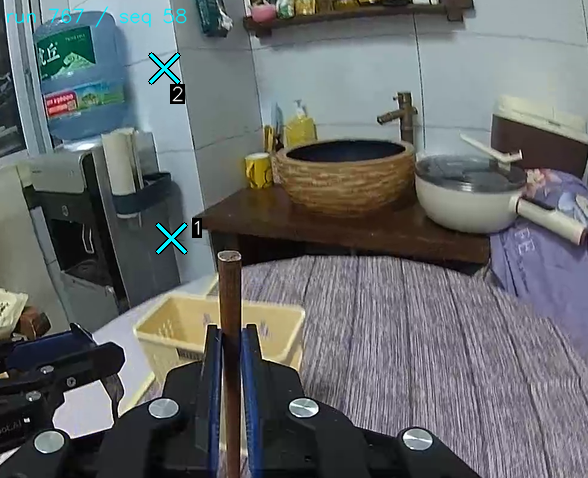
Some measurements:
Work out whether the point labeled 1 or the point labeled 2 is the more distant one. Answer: the point labeled 1
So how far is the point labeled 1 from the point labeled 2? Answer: 56.6 cm
